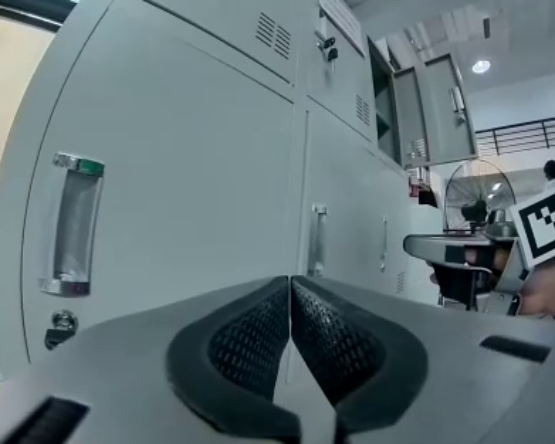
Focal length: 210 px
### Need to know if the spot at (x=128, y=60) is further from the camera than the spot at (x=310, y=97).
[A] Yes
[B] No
B

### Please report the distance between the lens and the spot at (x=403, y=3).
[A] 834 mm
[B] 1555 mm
A

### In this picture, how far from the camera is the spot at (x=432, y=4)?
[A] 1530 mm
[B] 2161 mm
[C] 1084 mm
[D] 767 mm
D

